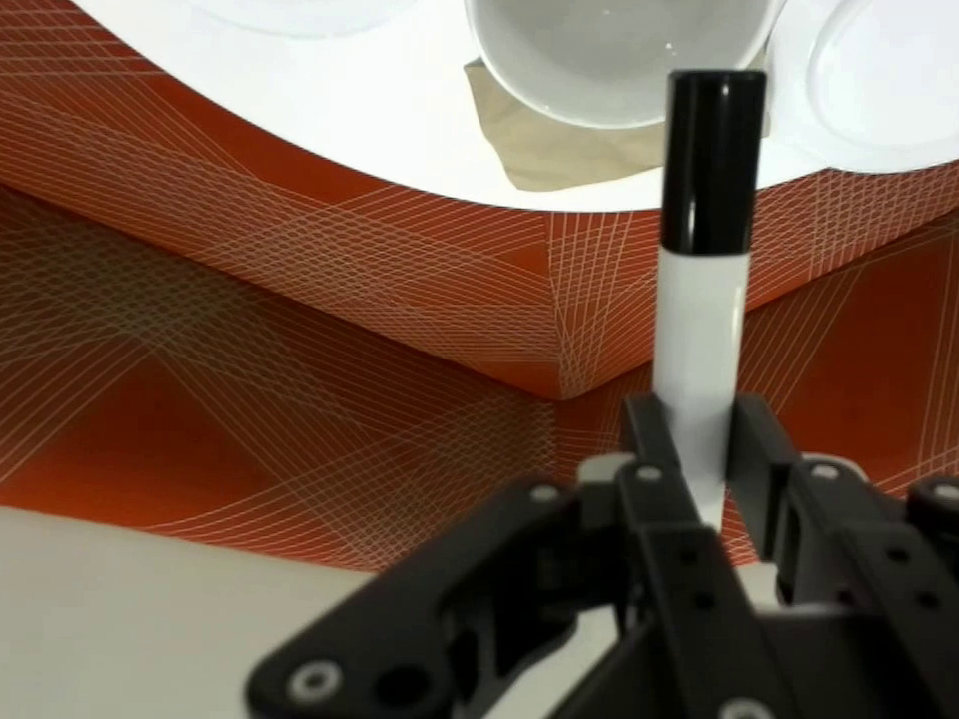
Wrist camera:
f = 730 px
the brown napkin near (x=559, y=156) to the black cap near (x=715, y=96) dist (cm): 33
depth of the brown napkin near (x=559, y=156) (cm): 45
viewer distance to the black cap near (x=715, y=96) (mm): 132
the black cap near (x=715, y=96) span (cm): 3
